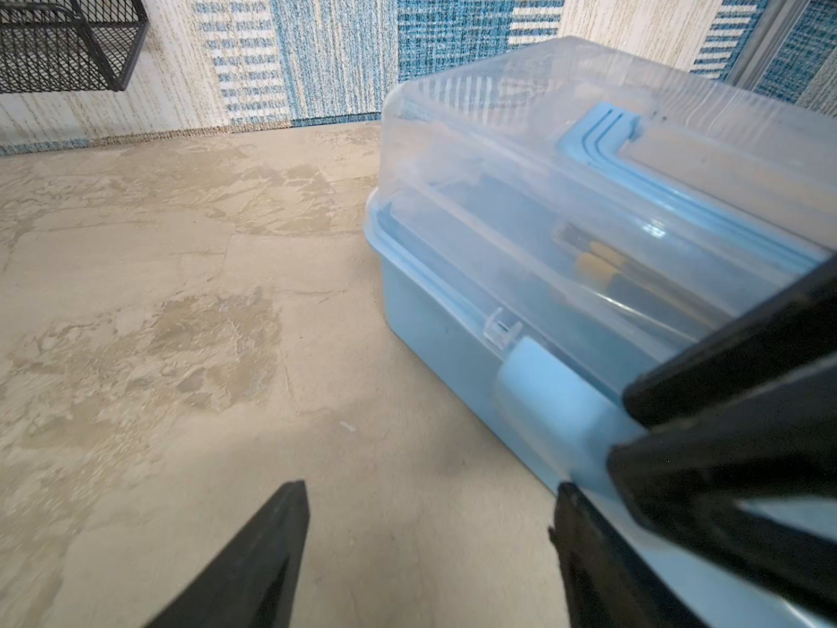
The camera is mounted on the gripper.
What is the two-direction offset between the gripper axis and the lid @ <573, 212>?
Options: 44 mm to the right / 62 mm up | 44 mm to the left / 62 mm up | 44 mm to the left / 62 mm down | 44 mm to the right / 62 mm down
44 mm to the right / 62 mm up
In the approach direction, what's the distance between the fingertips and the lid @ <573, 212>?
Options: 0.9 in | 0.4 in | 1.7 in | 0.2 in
1.7 in
